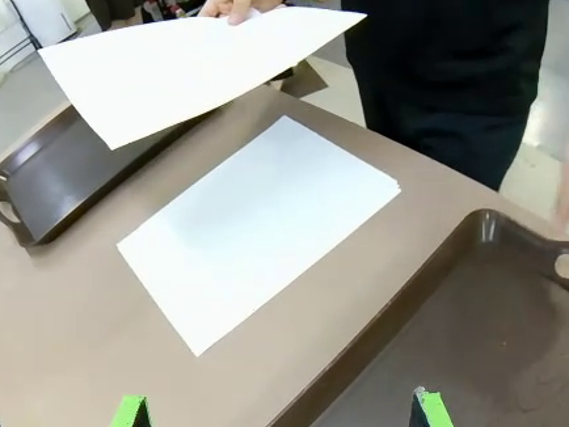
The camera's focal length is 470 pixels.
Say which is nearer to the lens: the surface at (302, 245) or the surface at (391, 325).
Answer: The surface at (391, 325)
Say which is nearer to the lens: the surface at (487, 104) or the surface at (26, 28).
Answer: The surface at (487, 104)
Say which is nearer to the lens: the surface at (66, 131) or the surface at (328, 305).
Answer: The surface at (328, 305)
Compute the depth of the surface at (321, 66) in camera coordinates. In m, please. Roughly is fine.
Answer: Around 2.36 m
